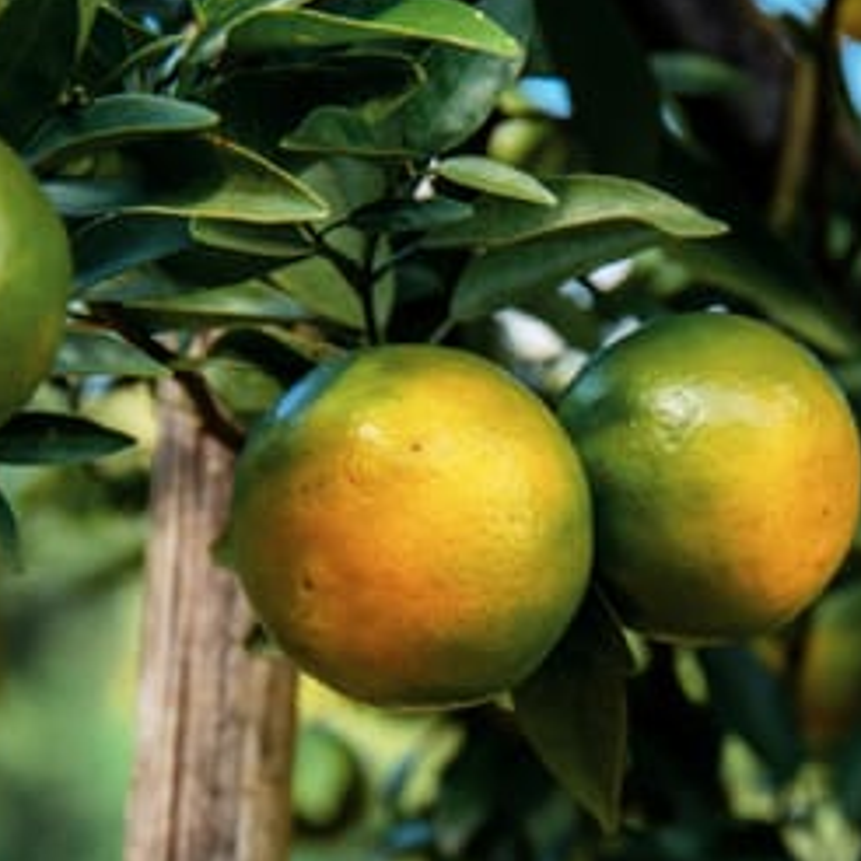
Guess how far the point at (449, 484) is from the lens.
The depth is 59.1 cm.
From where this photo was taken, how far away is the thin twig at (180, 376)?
About 65.0 cm from the camera.
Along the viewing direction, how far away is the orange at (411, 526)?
Estimated at 59.5 cm.
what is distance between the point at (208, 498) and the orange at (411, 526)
Roughly 17.7 cm in a straight line.
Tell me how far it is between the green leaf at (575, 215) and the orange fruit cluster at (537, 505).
Just about 5.2 cm.
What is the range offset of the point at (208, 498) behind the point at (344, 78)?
The point at (208, 498) is 16.7 cm farther back.
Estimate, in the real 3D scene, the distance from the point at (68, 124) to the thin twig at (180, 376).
It's about 9.1 cm.
